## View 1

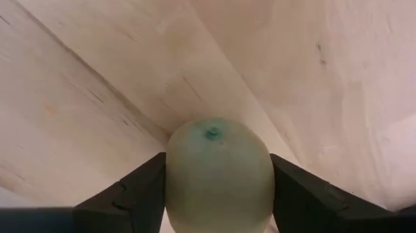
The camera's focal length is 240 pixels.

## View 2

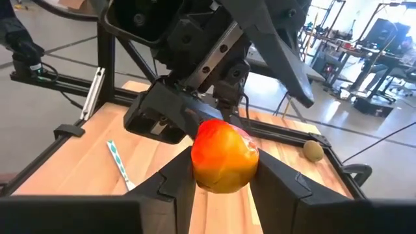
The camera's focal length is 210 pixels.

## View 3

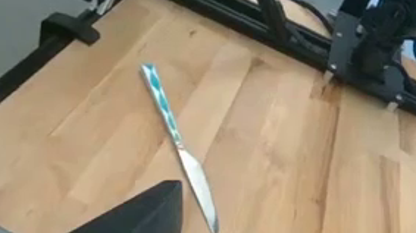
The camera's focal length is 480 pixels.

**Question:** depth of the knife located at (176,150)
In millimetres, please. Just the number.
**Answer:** 500

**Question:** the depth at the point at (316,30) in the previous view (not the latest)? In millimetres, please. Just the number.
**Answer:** 4529

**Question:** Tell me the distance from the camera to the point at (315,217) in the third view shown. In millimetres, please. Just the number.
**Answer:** 487

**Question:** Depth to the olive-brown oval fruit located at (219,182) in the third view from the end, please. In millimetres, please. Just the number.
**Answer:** 82

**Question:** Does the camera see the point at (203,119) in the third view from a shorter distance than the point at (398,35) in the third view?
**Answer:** yes

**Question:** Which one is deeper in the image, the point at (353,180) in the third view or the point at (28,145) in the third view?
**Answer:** point at (353,180) in the third view

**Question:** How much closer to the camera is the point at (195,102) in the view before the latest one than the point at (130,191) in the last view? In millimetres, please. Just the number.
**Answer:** 287

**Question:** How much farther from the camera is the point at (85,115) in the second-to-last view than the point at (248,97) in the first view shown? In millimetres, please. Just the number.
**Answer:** 444

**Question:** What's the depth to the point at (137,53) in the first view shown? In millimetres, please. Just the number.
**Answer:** 95

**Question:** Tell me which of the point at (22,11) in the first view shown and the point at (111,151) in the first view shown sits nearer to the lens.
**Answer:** point at (22,11) in the first view shown

